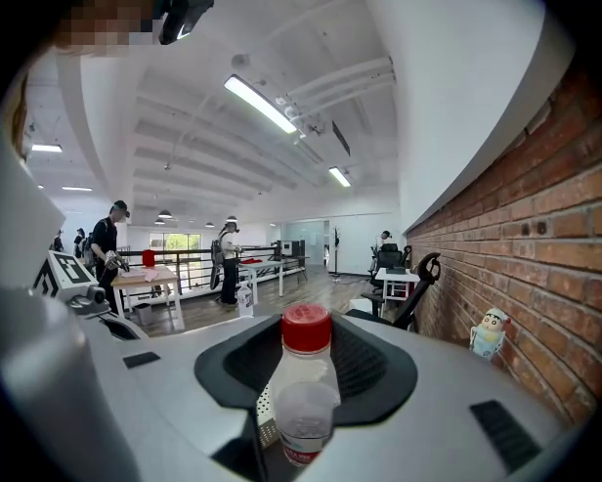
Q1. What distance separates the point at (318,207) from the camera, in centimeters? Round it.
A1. Around 564 cm.

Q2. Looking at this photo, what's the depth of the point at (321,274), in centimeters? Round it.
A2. About 538 cm from the camera.

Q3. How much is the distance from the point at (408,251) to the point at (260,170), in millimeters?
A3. Just about 4841 mm.

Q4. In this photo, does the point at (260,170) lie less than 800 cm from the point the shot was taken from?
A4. Yes

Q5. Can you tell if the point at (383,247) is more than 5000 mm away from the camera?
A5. No

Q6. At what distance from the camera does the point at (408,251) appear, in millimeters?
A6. Approximately 2765 mm.

